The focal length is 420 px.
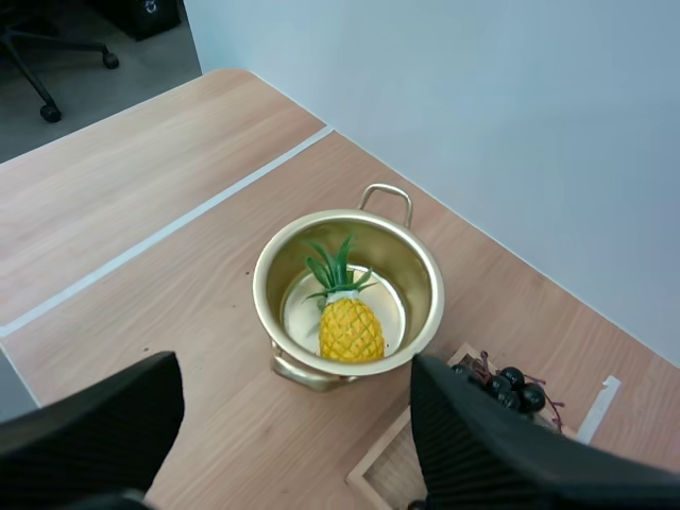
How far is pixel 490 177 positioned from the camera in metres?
0.44

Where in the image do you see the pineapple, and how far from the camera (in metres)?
(351, 327), 0.348 metres

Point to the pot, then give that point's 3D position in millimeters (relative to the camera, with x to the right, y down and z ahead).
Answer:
(278, 258), at (-59, 0, 379)

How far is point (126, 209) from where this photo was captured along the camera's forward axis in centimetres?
47.7

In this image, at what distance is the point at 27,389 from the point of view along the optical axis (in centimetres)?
36.1

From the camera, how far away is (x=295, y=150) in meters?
0.56

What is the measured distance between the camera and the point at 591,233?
0.40 m

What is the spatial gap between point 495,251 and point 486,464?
1.460 ft

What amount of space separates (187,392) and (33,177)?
34.2cm

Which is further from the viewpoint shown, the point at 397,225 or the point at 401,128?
the point at 401,128

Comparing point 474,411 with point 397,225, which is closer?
point 474,411

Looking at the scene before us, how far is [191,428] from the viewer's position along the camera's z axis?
0.35m

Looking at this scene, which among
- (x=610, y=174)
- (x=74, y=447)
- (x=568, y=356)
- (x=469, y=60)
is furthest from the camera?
(x=568, y=356)

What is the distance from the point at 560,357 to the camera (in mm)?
413

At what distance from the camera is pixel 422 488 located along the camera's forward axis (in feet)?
1.08

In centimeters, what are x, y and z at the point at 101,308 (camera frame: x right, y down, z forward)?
(-23.8, 5.0, 40.4)

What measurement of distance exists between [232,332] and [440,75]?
32.7 centimetres

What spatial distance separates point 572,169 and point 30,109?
187.0 cm

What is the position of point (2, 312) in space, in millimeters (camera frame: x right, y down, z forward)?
(-328, 53, 394)
